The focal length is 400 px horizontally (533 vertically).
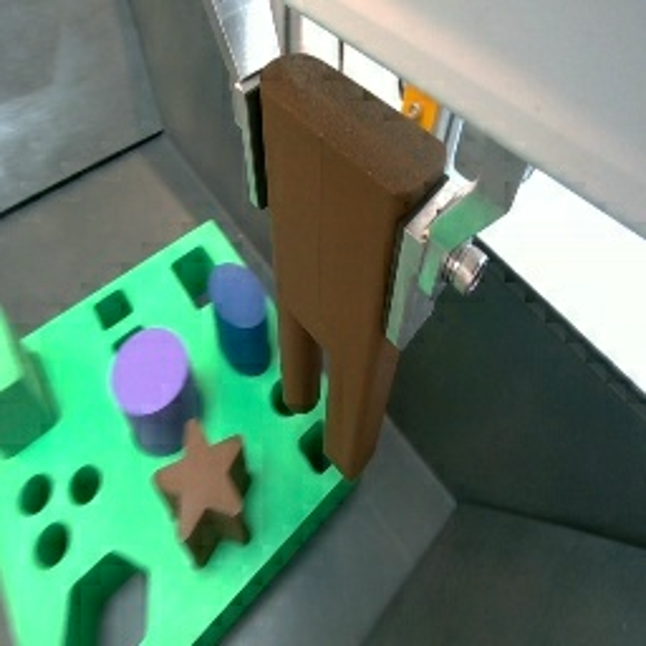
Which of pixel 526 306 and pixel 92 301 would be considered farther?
pixel 92 301

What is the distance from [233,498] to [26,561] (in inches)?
5.61

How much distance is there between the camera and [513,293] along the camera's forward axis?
247 millimetres

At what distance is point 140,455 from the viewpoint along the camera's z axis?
279mm

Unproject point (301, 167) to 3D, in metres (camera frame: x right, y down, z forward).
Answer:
(-0.004, -0.037, 0.126)

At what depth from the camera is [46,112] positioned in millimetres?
462

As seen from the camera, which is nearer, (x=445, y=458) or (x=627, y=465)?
(x=627, y=465)

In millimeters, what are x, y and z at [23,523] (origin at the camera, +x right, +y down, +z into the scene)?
(-190, 98, 254)

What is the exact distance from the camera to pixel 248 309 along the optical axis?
11.04 inches

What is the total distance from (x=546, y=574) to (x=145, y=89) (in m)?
0.575

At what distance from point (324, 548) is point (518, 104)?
0.288 metres

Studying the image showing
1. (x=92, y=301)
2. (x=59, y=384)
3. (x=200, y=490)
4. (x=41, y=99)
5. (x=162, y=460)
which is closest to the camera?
(x=200, y=490)

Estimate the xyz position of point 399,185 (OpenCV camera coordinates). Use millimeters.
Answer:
(22, -27, 103)

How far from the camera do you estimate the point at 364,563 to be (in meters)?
0.301

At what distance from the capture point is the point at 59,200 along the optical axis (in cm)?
46.1

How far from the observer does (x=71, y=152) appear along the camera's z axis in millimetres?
473

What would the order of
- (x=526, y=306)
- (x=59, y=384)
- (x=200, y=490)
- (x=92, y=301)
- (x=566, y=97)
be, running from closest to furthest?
(x=566, y=97), (x=200, y=490), (x=526, y=306), (x=59, y=384), (x=92, y=301)

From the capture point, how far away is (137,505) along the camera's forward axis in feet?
0.865

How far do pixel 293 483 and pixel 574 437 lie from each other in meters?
0.181

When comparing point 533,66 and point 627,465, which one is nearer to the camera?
point 533,66

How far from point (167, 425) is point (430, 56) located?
234 millimetres

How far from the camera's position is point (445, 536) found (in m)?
0.306

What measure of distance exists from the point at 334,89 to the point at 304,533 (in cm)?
23.5
